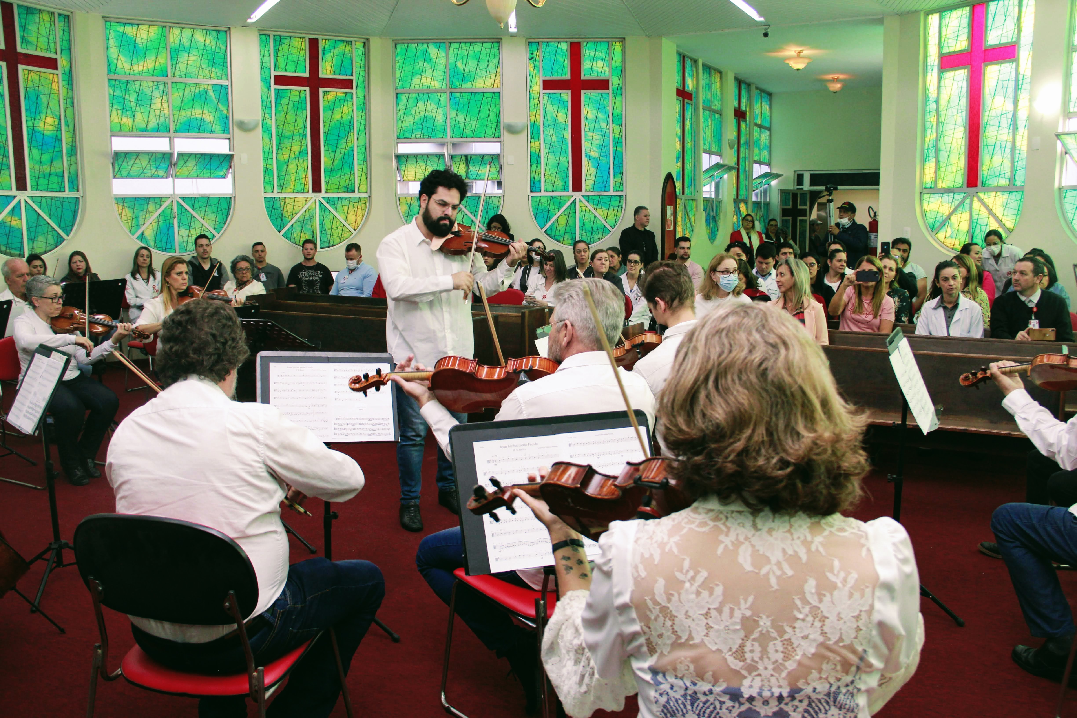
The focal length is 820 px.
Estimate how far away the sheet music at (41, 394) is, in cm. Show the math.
Edges: (55, 348), (16, 428)
True span ≈ 35.9 cm
Span in the image = √((55 - 16)² + (428 - 348)²) = 89 px
Distance = focal length · true span / span in the image = 820 · 35.9 / 89 = 330.8 cm
